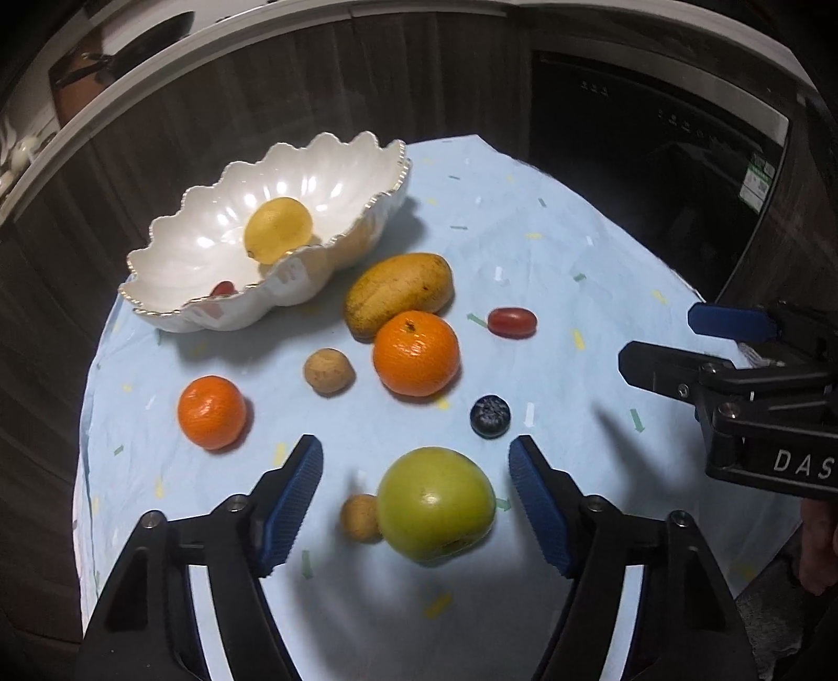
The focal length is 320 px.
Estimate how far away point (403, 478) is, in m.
0.114
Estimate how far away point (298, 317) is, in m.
0.223
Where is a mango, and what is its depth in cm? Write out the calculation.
Location: (399, 292)
Opposite edges: (343, 315), (451, 269)
Size in pixels = √((451 - 343)² + (315 - 269)²) = 117 px
Physical size ≈ 7.4 cm
Distance = focal length · physical size / size in pixels = 320 · 7.4 / 117 = 20.2 cm
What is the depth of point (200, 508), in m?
0.143
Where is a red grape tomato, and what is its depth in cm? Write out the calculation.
Location: (512, 322)
Opposite edges: (512, 307), (512, 339)
Size in pixels = 339 - 307 = 32 px
Physical size ≈ 2.0 cm
Distance = focal length · physical size / size in pixels = 320 · 2.0 / 32 = 20.0 cm
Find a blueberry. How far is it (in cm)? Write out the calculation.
Location: (490, 415)
Opposite edges: (490, 395), (490, 439)
Size in pixels = 439 - 395 = 44 px
Physical size ≈ 2.3 cm
Distance = focal length · physical size / size in pixels = 320 · 2.3 / 44 = 16.7 cm
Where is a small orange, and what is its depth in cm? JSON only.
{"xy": [211, 412], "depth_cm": 15.0}
